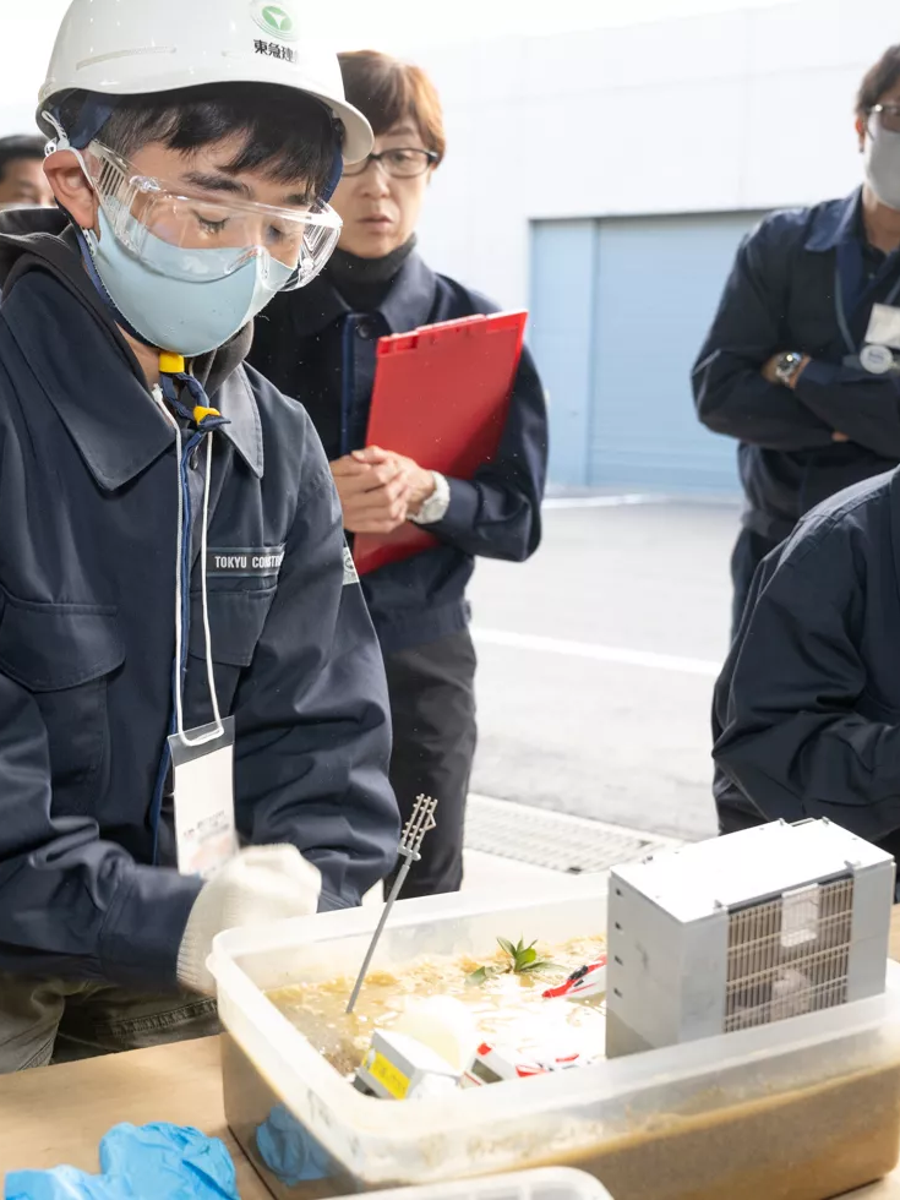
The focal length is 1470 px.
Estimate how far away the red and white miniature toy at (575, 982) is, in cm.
121.6
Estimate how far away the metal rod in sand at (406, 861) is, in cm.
115.1
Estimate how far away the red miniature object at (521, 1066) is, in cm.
103.3
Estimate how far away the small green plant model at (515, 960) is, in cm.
125.5
